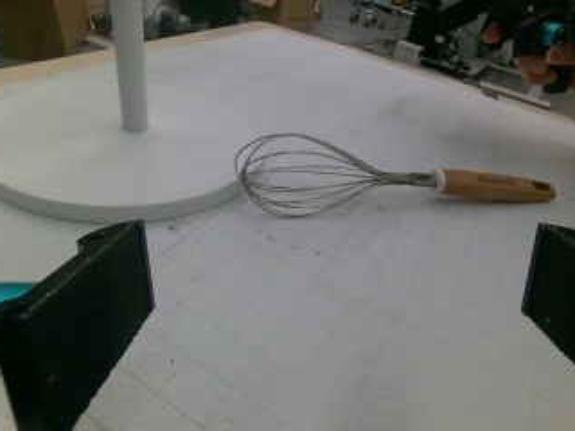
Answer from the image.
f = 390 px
Give me the direct distance from the spot at 566,374 to the whisk located at 304,176.
A: 34.2 inches
B: 8.0 inches
C: 16.6 inches
D: 3.9 inches
B: 8.0 inches

How far away does the whisk located at 304,176 sit from the point where this was shot?
A: 22.3 inches
B: 12.0 inches
B: 12.0 inches

Say the depth of the spot at 468,228.
A: 11.2 inches
B: 19.0 inches
A: 11.2 inches

Tell me how far into the scene the spot at 369,277 sits, measured from the camera.
A: 91.4 inches
B: 42.2 inches
C: 19.5 inches
D: 9.0 inches
D: 9.0 inches

Depth estimate for the spot at 225,266, please.
A: 8.6 inches
B: 15.4 inches
C: 27.5 inches
D: 49.2 inches
A: 8.6 inches

Which is nearer to the camera, would you say: the spot at 87,313 or the spot at 566,374?
A: the spot at 87,313
B: the spot at 566,374
A: the spot at 87,313

Depth to the spot at 335,325, please.
A: 7.8 inches
B: 12.1 inches
C: 5.0 inches
D: 3.2 inches
A: 7.8 inches

Tell me how far into the scene the spot at 83,343 sits, measured from the camera.
A: 2.7 inches
B: 4.9 inches
A: 2.7 inches

